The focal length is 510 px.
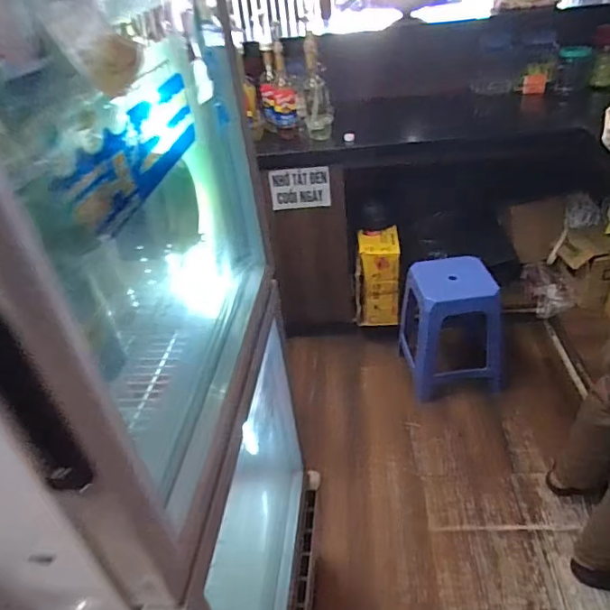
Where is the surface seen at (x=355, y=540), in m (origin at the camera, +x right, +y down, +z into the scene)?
(0.146, 0.675, 1.463)

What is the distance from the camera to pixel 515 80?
1.995 metres

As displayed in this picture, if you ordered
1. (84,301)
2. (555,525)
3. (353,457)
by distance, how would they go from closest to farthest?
(84,301) → (555,525) → (353,457)

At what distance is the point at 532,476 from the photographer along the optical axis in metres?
1.544

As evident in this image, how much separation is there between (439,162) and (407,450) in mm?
1270

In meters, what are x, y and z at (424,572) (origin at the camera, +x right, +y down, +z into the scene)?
(0.321, 0.718, 1.371)

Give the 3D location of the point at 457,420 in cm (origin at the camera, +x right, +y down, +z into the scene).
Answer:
(52.1, 39.4, 175.0)

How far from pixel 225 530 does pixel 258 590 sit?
136 mm

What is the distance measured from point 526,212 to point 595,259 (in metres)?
0.381

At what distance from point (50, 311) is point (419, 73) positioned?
2.079 meters

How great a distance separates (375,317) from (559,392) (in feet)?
2.444

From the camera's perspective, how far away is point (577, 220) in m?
2.033

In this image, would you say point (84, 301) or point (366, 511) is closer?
point (84, 301)

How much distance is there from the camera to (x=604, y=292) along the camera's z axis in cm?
191.1

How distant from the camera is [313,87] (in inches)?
69.21

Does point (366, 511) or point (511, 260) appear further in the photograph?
point (511, 260)

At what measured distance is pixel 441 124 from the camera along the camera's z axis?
7.124ft

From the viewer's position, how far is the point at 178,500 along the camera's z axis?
20.18 inches

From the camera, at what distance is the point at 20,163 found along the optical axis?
28.2 cm

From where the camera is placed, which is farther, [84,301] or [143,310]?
[143,310]

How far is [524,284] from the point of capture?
2.135 meters

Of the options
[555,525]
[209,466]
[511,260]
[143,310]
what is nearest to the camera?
[209,466]

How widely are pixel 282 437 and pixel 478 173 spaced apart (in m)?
1.609
